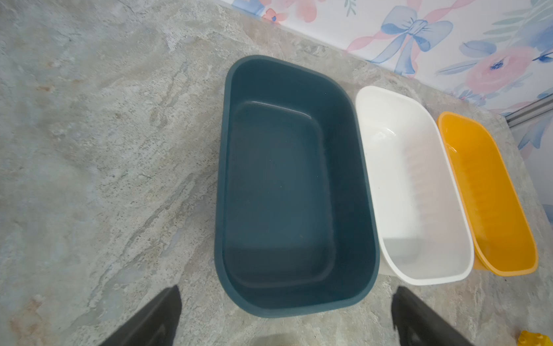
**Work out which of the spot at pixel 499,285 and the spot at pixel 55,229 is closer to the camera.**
The spot at pixel 55,229.

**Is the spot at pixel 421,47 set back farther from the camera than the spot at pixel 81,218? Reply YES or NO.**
YES.

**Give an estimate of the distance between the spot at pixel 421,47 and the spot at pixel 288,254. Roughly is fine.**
0.48 m.

